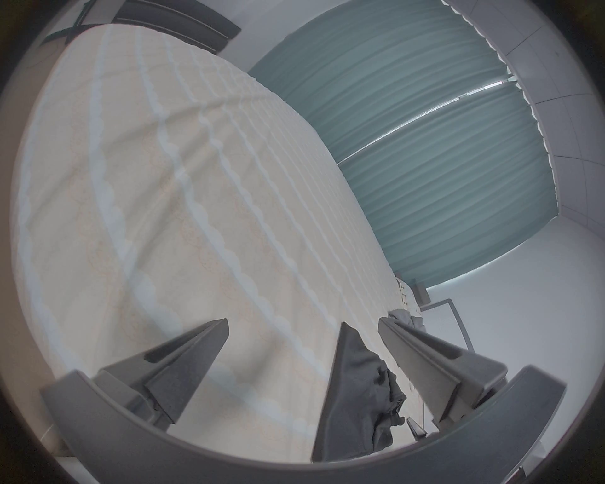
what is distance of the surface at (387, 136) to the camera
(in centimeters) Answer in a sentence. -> The camera is separated from the surface at (387, 136) by 122.8 cm.
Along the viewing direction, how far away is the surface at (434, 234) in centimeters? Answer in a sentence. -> Measured from the camera, the surface at (434, 234) is 137.9 cm away.
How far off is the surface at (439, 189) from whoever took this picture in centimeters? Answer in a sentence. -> Looking through the camera, the surface at (439, 189) is about 121.2 cm away.
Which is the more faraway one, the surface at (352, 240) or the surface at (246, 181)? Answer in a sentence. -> Measured from the camera, the farther of the surface at (352, 240) and the surface at (246, 181) is the surface at (352, 240).
